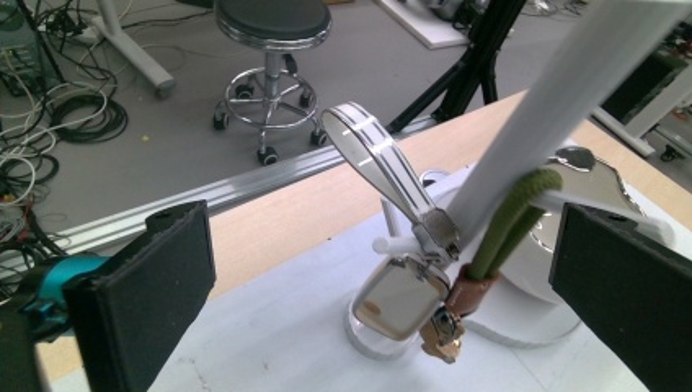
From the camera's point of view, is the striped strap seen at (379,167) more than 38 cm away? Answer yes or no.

No

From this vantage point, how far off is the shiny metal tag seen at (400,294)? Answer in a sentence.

Looking through the camera, the shiny metal tag seen at (400,294) is about 19.7 cm away.

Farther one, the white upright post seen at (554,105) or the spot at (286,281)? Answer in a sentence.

Checking the white upright post seen at (554,105) against the spot at (286,281), the farther from the camera turns out to be the spot at (286,281).

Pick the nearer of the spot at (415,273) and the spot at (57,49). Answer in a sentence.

Of the spot at (57,49) and the spot at (415,273), the one nearer the lens is the spot at (415,273).

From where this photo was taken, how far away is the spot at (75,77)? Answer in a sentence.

In camera coordinates, the spot at (75,77) has a depth of 125.0 cm.

